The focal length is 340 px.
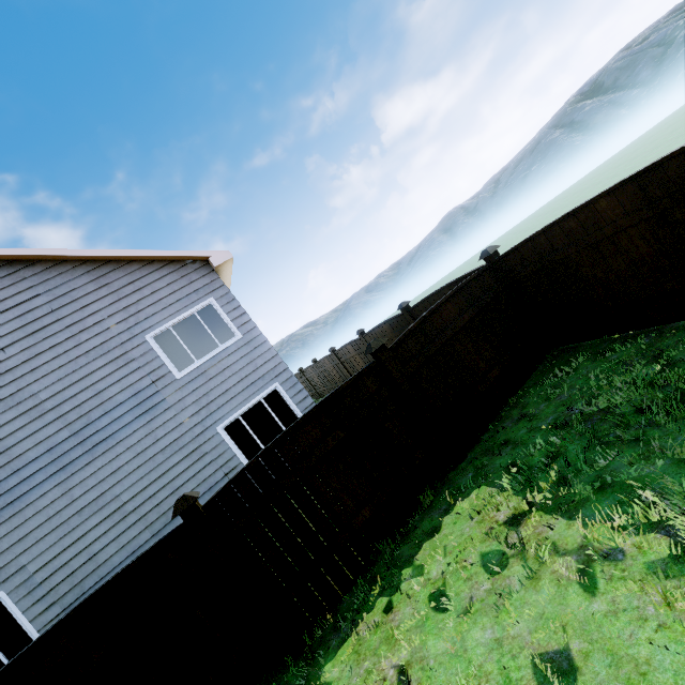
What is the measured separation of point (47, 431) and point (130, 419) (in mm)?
1628

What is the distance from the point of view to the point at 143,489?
8.17 m

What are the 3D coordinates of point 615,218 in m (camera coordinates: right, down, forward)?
(3.61, -1.63, 4.52)

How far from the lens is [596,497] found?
10.5 feet

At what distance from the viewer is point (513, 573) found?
3.10 m

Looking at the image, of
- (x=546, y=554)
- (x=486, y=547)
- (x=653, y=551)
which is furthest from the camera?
(x=486, y=547)

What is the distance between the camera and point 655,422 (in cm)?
349

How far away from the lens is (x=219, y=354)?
30.8 ft

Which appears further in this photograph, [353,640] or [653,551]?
[353,640]

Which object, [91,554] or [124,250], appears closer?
[91,554]

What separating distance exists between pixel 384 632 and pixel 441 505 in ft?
5.31

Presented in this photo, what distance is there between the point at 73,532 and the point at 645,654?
981 cm

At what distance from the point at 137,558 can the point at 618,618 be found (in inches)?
168

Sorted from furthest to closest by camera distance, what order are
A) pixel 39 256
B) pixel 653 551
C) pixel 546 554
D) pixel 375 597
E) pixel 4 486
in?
pixel 39 256 > pixel 4 486 > pixel 375 597 > pixel 546 554 > pixel 653 551

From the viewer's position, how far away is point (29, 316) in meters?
8.11

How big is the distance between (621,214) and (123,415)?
1036 centimetres

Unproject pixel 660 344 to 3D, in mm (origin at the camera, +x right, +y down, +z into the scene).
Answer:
(4151, 21, 4465)

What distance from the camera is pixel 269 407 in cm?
959

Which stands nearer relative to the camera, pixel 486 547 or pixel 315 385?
pixel 486 547

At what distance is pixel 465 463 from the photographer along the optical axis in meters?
5.05

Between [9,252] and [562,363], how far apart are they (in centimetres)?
1197

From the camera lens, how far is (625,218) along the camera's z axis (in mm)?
4434

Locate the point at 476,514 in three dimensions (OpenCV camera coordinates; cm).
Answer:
(157, 201, 402)
